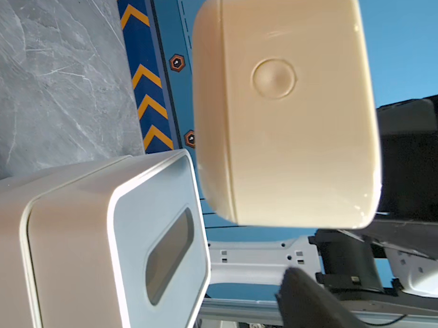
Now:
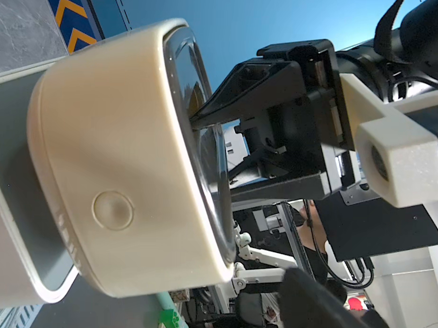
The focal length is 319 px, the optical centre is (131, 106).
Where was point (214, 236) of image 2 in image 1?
moved
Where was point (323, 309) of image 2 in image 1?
on the gripper
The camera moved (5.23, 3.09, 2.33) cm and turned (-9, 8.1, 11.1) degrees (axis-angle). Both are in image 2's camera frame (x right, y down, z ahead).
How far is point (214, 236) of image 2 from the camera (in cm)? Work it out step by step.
Match in image 1: it moved, so can't triangulate
Depth ≈ 12.6 cm
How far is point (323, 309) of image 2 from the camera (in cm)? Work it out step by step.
Match in image 1: it moves with the camera, so can't triangulate
Depth ≈ 8.1 cm
